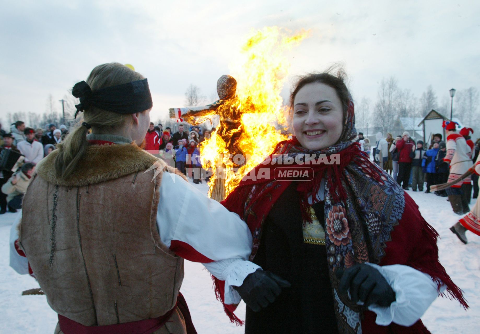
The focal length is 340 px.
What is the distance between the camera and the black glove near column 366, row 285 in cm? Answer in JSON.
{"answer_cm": 90.6}
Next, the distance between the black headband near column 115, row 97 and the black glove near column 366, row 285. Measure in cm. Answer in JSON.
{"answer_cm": 86.5}
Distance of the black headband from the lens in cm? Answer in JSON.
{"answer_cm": 96.1}
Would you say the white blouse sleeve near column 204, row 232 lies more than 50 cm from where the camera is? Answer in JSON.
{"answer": true}
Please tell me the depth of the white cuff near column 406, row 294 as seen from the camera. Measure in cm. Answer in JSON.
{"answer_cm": 91.7}
